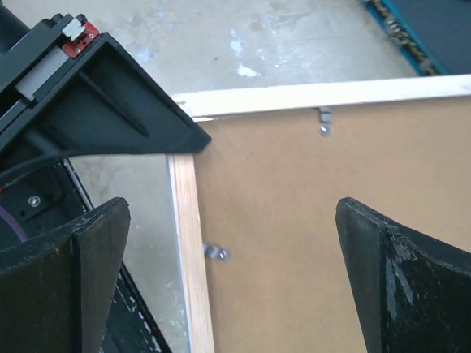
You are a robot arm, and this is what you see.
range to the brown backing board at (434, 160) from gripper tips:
19.3 centimeters
